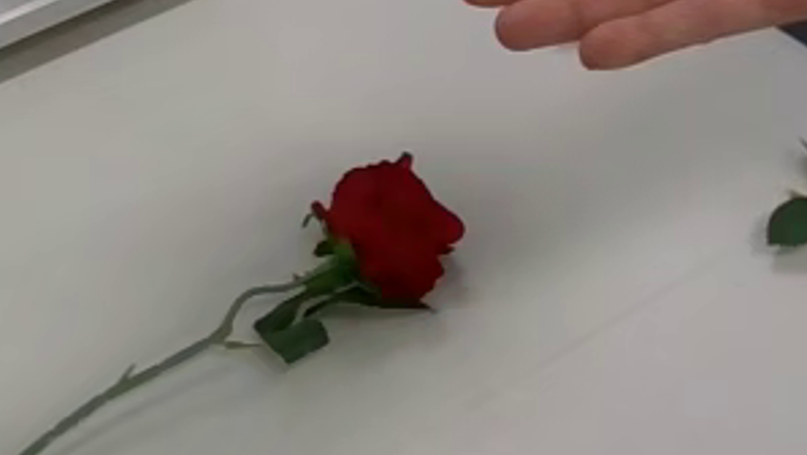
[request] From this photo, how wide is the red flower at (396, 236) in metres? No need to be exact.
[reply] 0.05
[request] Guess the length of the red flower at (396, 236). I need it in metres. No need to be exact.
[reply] 0.08
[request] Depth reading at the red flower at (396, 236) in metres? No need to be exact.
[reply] 0.58
